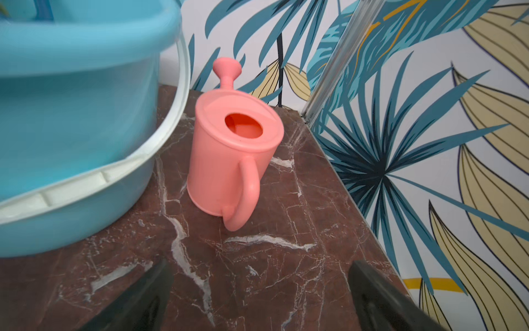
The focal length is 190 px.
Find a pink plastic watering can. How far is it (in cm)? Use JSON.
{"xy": [226, 154], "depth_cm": 17.3}
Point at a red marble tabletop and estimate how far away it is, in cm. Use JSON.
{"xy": [286, 258], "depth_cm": 23.8}
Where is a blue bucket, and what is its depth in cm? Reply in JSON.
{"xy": [72, 114], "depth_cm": 9.3}
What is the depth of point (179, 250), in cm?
20.3
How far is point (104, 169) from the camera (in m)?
0.119
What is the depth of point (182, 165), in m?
0.276
